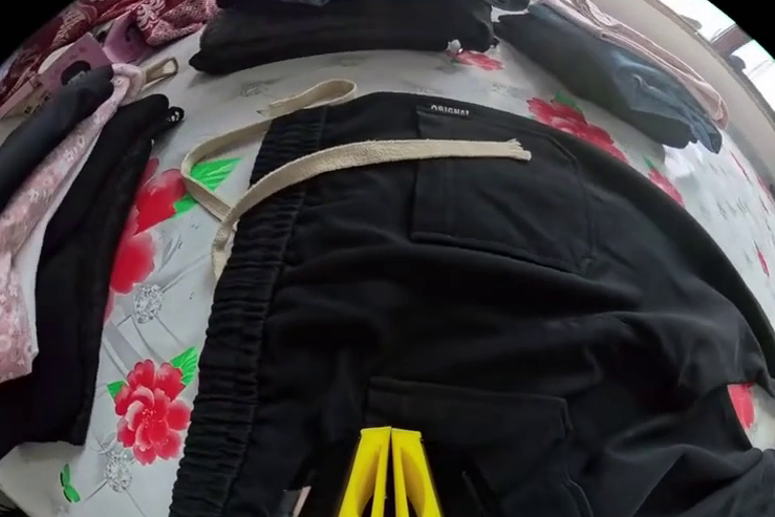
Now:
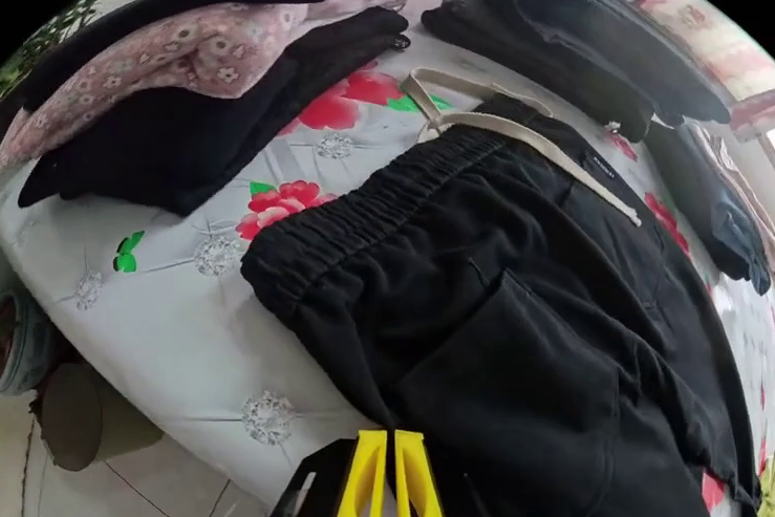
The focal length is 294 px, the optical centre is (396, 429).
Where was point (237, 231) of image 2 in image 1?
[119, 441]
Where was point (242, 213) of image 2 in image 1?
[115, 421]
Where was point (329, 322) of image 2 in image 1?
[205, 515]
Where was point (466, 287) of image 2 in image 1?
moved
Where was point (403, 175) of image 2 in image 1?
moved
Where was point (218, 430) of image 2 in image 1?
out of view
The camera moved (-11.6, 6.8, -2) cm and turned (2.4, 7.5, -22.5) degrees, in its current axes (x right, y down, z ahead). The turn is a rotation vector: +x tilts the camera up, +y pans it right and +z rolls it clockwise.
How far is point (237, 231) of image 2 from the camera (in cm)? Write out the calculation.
Match in image 1: (119, 441)
Lens distortion: too large to triangulate
Depth by eye ≈ 16.3 cm
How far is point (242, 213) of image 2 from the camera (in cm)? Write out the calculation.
Match in image 1: (115, 421)
Lens distortion: too large to triangulate
Depth by eye ≈ 16.3 cm
